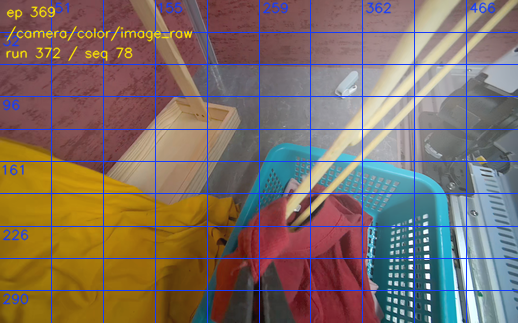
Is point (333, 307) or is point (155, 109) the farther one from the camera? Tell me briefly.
Between point (333, 307) and point (155, 109), the greater distance from the camera belongs to point (155, 109).
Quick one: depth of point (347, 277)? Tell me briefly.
The z-distance from the camera to point (347, 277) is 0.20 m.
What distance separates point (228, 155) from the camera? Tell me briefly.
The camera is separated from point (228, 155) by 0.49 m.
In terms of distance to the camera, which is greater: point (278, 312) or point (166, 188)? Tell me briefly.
Of the pair point (278, 312) and point (166, 188), the one farther out is point (166, 188).
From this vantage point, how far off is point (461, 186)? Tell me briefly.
The distance between the lens and point (461, 186) is 0.34 m.
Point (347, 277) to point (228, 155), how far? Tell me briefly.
The estimated distance from point (228, 155) to point (347, 277) is 0.37 m.
